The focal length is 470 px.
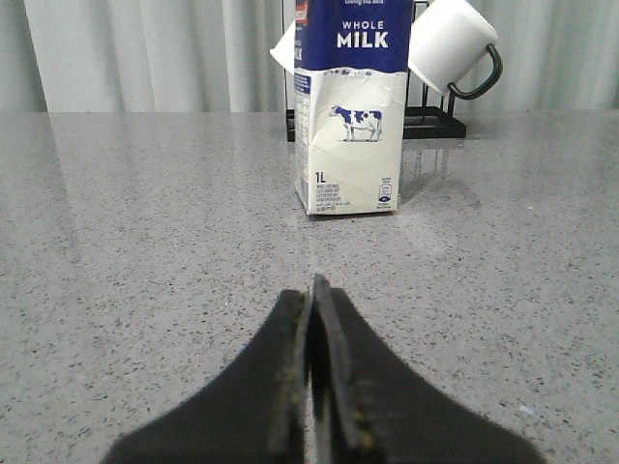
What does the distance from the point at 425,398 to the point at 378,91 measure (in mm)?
290

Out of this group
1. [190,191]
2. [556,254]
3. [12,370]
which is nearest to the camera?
[12,370]

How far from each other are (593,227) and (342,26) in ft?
0.77

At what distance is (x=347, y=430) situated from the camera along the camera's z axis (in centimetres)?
6.6

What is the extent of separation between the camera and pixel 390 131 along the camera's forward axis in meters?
0.35

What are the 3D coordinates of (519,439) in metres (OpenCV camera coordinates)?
(0.027, 0.029, 0.061)

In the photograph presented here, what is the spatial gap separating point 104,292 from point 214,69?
0.54 meters

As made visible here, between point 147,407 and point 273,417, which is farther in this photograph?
point 147,407

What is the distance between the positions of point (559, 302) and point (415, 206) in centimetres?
14.8

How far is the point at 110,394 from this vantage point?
0.21m

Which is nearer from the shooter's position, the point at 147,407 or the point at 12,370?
the point at 147,407

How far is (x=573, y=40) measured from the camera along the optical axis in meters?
0.73

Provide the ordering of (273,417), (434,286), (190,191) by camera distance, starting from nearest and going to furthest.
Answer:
(273,417), (434,286), (190,191)

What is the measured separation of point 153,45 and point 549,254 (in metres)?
0.62

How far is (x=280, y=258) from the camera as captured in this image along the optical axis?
316 mm

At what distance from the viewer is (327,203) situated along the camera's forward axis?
0.36 m

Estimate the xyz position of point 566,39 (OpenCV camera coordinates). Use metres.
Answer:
(0.393, -0.264, 0.735)

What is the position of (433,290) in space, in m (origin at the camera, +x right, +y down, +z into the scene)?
(0.072, 0.047, 0.279)

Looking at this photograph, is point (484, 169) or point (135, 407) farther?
point (484, 169)

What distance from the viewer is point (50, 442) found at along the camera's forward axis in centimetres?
18.5

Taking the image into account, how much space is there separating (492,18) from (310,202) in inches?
20.96

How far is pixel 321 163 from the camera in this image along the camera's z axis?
1.147 ft

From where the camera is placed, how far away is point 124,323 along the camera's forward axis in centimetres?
25.3
